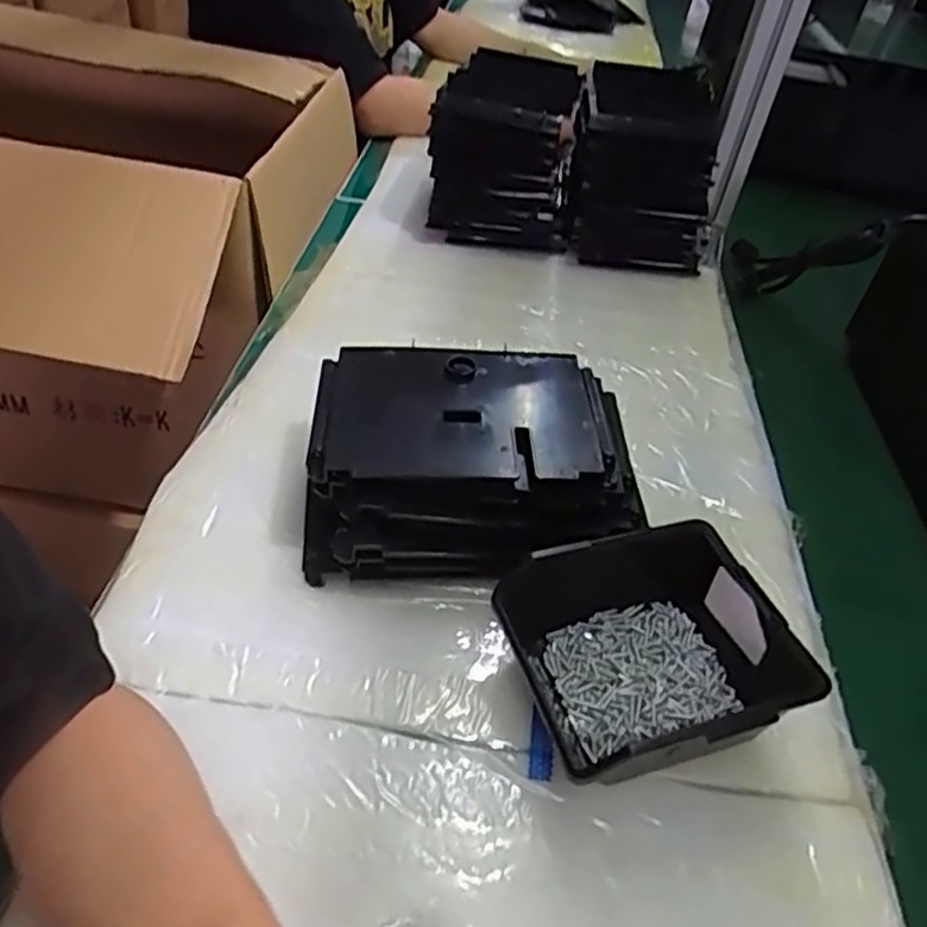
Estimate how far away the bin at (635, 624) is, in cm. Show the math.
Edges: (536, 707), (772, 602)
Actual size ≈ 13.7 cm
Apparent size = sqrt((772 - 536)^2 + (707 - 602)^2) = 258 px
Focal length ≈ 780 px
Distance from the camera = focal length * actual size / apparent size = 780 * 13.7 / 258 = 41.4 cm
